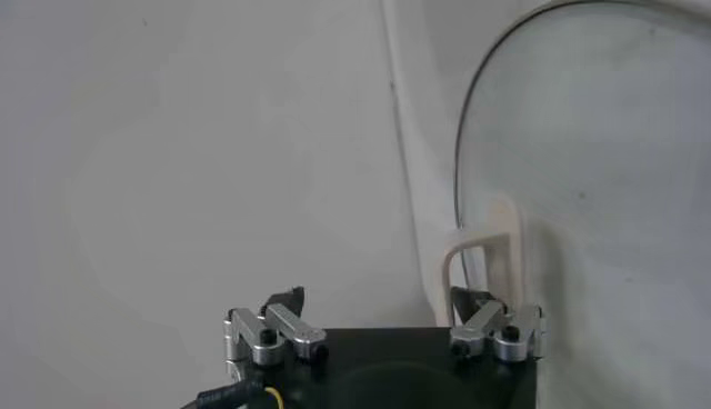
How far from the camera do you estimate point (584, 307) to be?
0.185 meters

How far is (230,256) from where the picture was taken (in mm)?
566

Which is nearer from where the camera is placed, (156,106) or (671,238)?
(671,238)

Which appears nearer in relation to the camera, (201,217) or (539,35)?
(539,35)

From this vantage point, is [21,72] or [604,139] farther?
[21,72]

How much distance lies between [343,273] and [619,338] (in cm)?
44.6

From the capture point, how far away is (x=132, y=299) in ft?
1.866

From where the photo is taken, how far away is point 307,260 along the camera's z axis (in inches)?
22.70

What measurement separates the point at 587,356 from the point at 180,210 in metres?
0.530

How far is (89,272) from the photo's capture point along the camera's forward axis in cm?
55.4

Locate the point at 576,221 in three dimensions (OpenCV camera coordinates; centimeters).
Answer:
(10.7, 0.7, 17.9)

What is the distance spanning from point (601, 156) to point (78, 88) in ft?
2.017

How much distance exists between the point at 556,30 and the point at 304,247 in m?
0.464

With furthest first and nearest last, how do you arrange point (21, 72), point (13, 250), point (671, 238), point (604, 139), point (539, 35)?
1. point (13, 250)
2. point (21, 72)
3. point (539, 35)
4. point (604, 139)
5. point (671, 238)

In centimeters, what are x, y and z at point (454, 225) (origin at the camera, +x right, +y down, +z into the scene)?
(9.6, 1.7, 36.7)

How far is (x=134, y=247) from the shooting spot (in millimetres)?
551

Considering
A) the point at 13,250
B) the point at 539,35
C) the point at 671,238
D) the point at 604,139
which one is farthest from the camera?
the point at 13,250

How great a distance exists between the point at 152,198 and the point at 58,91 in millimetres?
186

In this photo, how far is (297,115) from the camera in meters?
0.528

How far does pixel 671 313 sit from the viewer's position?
5.38 inches

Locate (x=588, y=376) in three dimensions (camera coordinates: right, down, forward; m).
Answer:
(0.123, 0.090, 0.194)

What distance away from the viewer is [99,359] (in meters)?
0.586
